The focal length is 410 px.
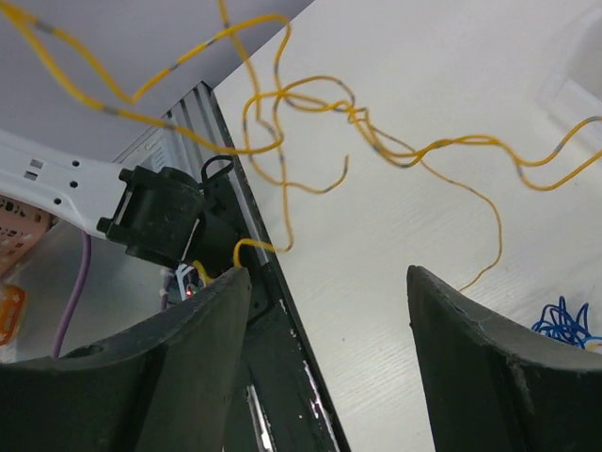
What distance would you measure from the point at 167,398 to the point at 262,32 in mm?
646

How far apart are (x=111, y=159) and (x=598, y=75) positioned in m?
0.701

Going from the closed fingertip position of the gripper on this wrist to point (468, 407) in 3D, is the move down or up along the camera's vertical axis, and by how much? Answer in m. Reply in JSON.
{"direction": "down", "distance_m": 0.020}

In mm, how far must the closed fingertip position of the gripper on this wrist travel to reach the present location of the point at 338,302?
246

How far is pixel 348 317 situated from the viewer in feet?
1.232

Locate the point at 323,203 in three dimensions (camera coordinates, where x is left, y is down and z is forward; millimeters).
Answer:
(-25, -24, 439)

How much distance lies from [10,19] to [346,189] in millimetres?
470

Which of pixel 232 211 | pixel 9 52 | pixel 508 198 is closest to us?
pixel 508 198

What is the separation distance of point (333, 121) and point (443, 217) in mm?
186

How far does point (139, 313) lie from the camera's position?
54.1 centimetres

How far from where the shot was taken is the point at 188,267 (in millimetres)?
517

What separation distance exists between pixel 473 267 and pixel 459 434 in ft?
0.867

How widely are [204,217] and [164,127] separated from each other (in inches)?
11.86

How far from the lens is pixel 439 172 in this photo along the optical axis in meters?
0.375

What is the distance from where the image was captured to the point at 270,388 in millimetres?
391

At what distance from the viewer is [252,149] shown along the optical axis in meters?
0.534

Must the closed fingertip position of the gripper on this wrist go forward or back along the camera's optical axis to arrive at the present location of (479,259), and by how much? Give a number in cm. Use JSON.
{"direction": "forward", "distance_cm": 17.9}

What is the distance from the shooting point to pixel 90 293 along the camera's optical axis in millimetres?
616

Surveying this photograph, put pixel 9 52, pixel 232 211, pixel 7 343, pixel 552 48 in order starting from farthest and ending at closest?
pixel 7 343 → pixel 9 52 → pixel 232 211 → pixel 552 48

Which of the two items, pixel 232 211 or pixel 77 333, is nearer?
pixel 232 211

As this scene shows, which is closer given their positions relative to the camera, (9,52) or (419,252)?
(419,252)

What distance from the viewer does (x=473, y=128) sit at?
37.1 centimetres

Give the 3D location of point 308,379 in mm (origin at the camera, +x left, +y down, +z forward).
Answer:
(-7, 142, 374)

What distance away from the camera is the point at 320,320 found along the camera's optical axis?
39.1cm

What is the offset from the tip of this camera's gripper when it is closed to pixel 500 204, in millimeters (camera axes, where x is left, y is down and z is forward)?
(-161, -35, 184)

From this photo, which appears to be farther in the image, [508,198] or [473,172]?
[473,172]

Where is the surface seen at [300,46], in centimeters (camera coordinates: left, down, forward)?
(0.0, -24.4, 55.5)
